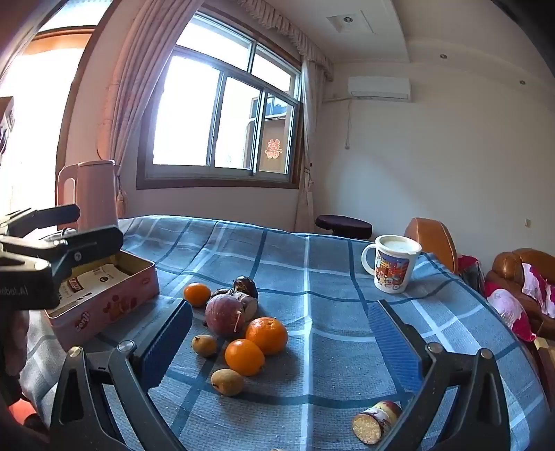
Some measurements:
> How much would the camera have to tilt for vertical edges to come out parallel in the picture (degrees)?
13 deg
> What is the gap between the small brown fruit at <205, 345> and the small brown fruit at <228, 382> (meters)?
0.036 metres
